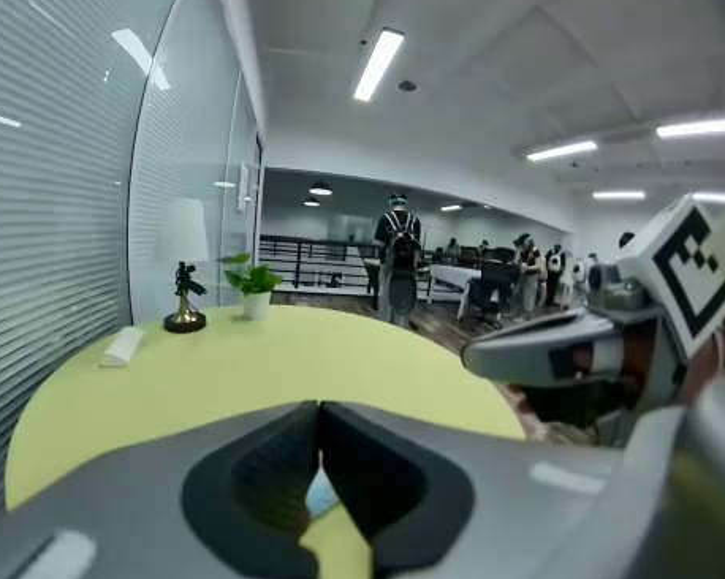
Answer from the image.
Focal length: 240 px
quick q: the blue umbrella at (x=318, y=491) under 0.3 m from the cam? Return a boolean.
true
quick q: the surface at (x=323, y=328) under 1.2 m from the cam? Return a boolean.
true
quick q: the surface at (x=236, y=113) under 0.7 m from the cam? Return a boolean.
false
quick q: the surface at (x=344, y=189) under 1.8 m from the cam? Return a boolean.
false
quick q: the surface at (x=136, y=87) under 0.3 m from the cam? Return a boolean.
false
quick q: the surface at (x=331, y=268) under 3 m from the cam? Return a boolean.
false
